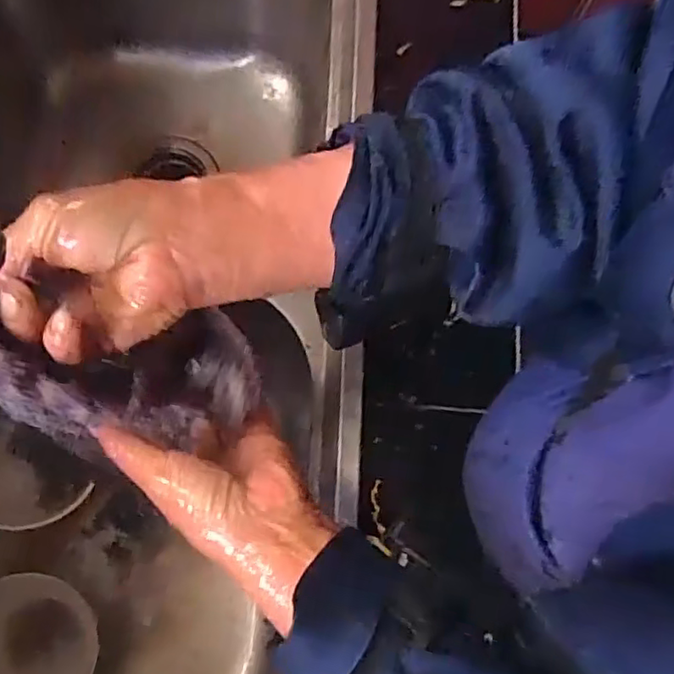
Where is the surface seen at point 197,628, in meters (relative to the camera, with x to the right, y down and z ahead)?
(-0.134, 0.282, 0.539)

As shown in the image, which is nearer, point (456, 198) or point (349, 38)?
point (456, 198)

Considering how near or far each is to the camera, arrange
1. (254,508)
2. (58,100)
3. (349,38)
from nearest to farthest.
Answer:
(254,508), (349,38), (58,100)

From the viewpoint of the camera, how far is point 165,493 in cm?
29.5

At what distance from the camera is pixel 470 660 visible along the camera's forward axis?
250 millimetres

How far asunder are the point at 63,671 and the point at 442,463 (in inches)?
14.64

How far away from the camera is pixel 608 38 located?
0.294 m

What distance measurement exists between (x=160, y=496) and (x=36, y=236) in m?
0.139

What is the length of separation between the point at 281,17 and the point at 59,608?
60.5 cm

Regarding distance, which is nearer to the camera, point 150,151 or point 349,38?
point 349,38

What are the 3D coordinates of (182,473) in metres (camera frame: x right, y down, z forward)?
(-0.080, 0.071, 0.298)

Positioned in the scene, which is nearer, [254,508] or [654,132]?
[654,132]

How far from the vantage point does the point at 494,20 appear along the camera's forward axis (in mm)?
559

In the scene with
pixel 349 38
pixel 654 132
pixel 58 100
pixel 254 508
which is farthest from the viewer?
pixel 58 100

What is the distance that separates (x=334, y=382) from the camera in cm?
43.5

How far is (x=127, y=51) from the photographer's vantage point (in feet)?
2.322

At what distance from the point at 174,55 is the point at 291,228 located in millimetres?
516

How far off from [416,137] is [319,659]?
23.1 cm

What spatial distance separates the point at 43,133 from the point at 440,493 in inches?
21.18

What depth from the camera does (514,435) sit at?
337 millimetres

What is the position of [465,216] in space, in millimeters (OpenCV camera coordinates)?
(53, -49, 301)

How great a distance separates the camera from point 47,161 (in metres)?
0.651

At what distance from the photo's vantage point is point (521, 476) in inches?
12.62
